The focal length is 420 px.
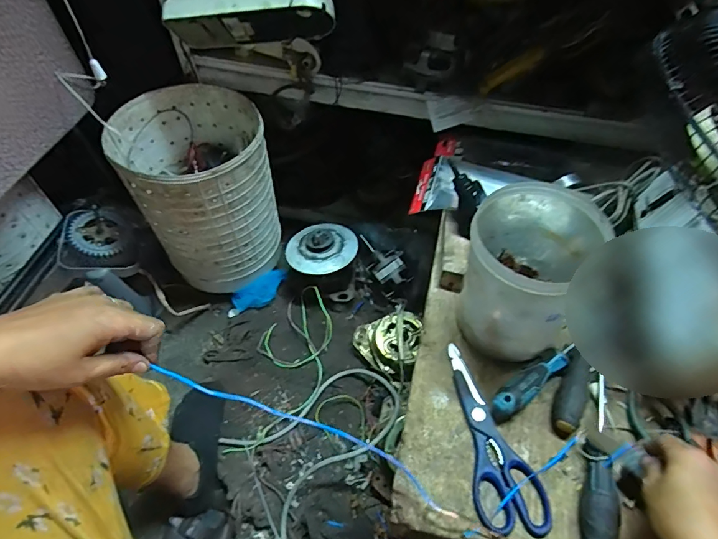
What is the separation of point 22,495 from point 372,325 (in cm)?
60.0

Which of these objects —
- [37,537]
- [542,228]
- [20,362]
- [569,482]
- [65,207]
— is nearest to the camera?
[20,362]

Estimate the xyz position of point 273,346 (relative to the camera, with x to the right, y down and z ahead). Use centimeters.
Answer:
(-17.8, 16.0, 87.7)

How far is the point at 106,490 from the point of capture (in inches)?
15.71

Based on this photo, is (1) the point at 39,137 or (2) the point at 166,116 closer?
(1) the point at 39,137

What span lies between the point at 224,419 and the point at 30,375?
0.540 meters

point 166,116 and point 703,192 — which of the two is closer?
point 703,192

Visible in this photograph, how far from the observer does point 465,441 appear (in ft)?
1.549

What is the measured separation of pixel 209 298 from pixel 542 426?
2.358ft

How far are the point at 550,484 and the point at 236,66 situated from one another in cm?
80.5

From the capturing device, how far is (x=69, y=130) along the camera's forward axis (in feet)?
2.544

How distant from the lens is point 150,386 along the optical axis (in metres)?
0.575

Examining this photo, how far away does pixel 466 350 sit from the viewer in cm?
53.4

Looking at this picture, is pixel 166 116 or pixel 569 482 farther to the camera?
pixel 166 116

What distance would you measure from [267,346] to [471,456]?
52.0 cm

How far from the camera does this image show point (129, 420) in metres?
0.474

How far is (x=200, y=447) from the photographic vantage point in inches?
29.69

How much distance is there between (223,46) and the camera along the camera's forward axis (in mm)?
731

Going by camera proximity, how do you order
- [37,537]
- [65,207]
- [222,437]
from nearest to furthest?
[37,537]
[222,437]
[65,207]

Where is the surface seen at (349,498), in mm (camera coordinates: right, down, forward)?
(-15, 387, 710)

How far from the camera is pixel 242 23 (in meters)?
0.654

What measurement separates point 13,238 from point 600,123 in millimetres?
1050

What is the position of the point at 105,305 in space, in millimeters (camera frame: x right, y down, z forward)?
(-202, 29, 335)
